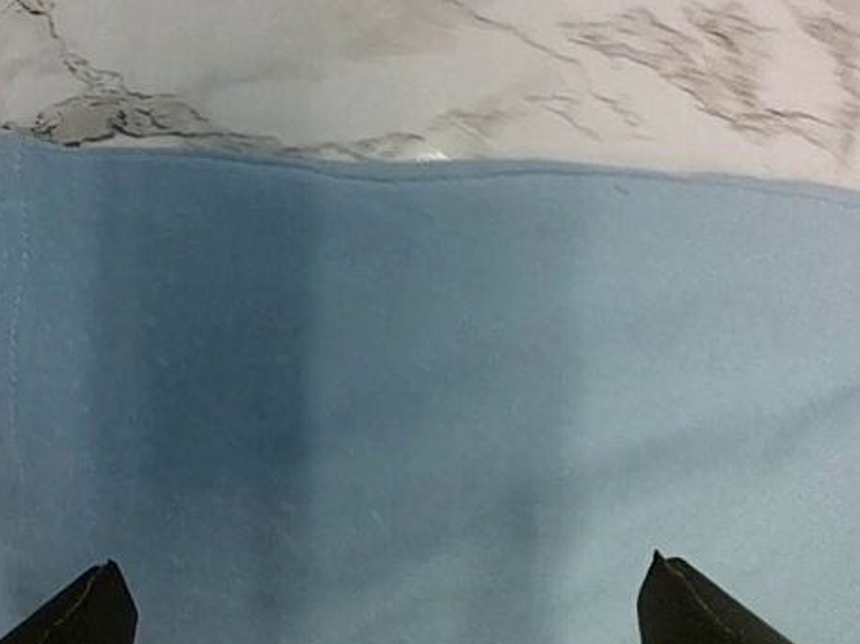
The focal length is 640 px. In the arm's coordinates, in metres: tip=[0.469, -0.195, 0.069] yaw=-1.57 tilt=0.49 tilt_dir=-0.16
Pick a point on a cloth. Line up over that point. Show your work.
Cloth: pixel (382, 423)
Where the gripper would land: (367, 507)
Gap right in the image: about 0.004 m
Gap up in the image: about 0.021 m
Image right, in the arm's axes = (cos(yaw), sin(yaw)) = (cos(-1.57), sin(-1.57)) = (0.001, -1.000)
Image up, in the arm's axes = (-sin(yaw), cos(yaw)) = (1.000, 0.001)
Move = gap right * image right + gap up * image up = 0.004 * (0.001, -1.000) + 0.021 * (1.000, 0.001) = (0.021, -0.004) m
New position = tip + move = (0.469, -0.195) + (0.021, -0.004) = (0.490, -0.199) m
Distance to move = sqrt(0.021^2 + (-0.004)^2) = 0.021 m
Lined up already (within 0.02 m)? 0.021 >= 0.02, so no
